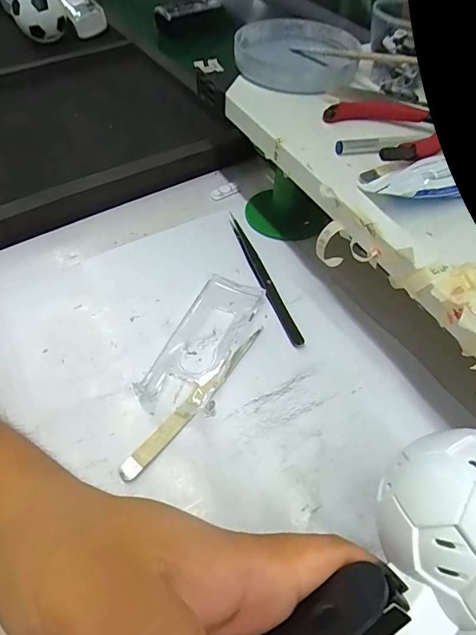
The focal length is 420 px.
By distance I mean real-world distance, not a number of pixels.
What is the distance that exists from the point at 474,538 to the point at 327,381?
148 millimetres

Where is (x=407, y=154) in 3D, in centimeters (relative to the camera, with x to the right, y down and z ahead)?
(9.9, -9.5, 24.5)

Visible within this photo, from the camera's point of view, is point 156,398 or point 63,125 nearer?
point 156,398

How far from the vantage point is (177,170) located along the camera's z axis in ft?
1.26

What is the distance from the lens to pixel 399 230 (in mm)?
226

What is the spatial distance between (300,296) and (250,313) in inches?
1.60

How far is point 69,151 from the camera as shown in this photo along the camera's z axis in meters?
0.67

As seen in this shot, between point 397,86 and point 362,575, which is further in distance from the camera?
point 397,86

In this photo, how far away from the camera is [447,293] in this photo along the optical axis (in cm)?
19.9

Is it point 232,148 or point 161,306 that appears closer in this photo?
point 161,306

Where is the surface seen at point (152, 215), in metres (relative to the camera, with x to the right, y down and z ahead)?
(-0.075, -0.090, 0.370)

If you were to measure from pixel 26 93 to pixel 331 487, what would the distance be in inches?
22.16

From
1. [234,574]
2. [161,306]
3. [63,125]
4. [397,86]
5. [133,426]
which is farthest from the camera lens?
[63,125]

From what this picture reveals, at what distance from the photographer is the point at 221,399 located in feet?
0.86

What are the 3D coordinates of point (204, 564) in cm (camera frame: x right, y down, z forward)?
(-1.0, 7.2, 12.2)

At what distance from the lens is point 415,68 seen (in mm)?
330

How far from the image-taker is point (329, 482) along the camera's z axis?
0.23 meters

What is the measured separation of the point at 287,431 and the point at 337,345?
72 millimetres

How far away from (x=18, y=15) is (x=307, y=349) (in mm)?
632

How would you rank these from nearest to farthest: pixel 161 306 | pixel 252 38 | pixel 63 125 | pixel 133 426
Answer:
pixel 133 426, pixel 161 306, pixel 252 38, pixel 63 125

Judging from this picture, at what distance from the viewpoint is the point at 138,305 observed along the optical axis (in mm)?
303

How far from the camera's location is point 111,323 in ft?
0.97

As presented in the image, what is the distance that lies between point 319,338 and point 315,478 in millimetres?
94
